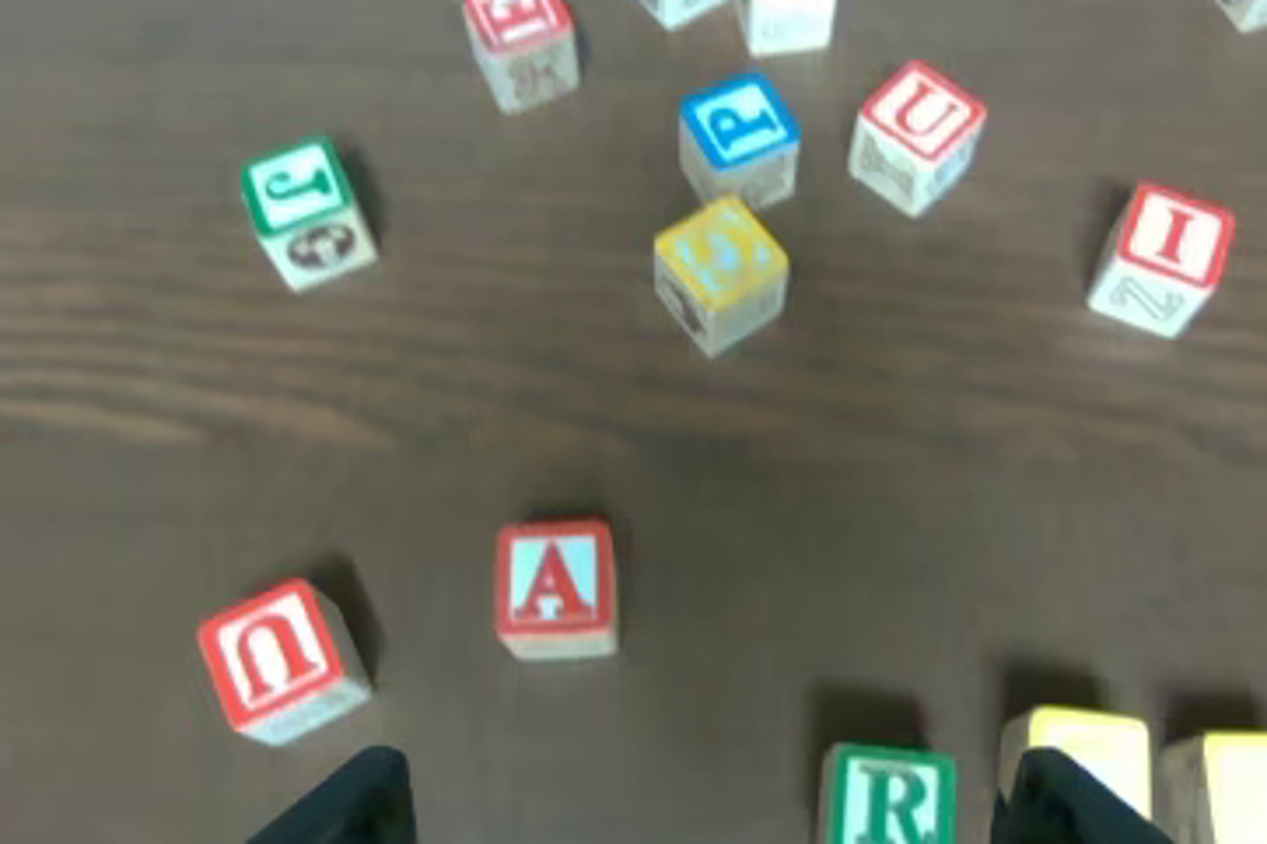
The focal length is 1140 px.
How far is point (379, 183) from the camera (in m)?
0.381
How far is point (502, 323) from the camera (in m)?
0.360
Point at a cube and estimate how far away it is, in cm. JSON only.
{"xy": [554, 586], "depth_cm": 29.6}
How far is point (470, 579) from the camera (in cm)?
32.8
